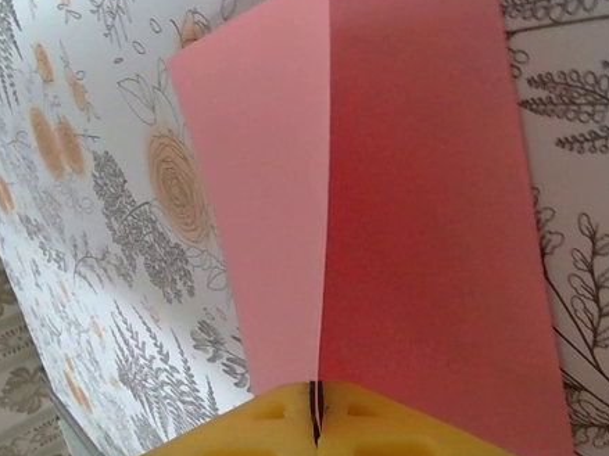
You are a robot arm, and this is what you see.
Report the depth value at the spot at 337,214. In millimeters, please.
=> 122
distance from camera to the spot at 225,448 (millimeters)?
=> 72
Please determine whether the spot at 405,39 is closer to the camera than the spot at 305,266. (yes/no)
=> Yes
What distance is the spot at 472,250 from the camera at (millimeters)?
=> 98
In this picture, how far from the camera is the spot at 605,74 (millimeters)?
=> 70
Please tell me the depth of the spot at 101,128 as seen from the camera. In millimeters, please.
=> 219
